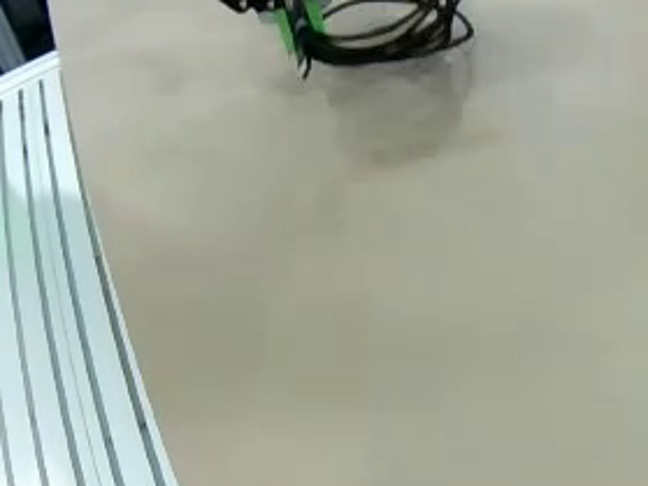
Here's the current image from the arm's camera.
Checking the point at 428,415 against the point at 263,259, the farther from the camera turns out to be the point at 263,259.
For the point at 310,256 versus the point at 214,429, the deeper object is the point at 310,256.
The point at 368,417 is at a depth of 409 mm.
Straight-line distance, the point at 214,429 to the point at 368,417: 81 mm.
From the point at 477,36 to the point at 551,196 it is 188 mm.
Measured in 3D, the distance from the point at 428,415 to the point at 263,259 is 153 mm.
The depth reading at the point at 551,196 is 484 mm.
